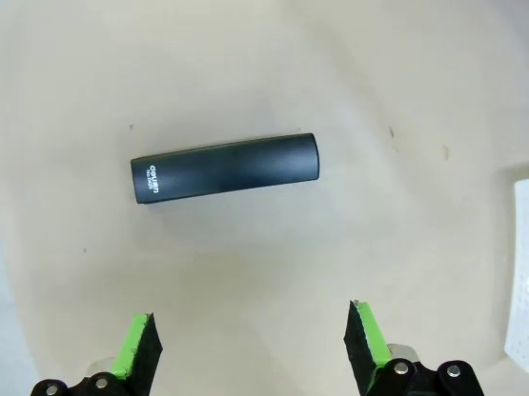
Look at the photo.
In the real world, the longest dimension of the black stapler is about 11cm.
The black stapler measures 3cm across.
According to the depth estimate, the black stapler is 19cm from the camera.
